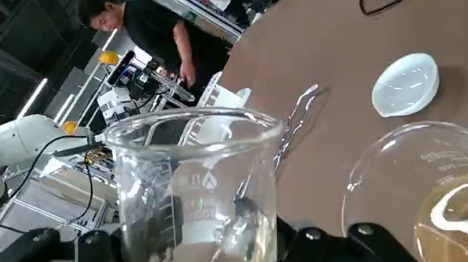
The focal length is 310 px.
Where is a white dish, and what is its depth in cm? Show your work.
Position in the image: (407, 88)
Edges: (373, 102), (438, 70)
Apparent size = √((438 - 373)² + (102 - 70)²) = 72 px
Physical size ≈ 6.4 cm
Depth = focal length · physical size / apparent size = 310 · 6.4 / 72 = 27.6 cm
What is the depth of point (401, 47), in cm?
35.7
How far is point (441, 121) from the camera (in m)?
0.260
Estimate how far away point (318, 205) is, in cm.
34.3
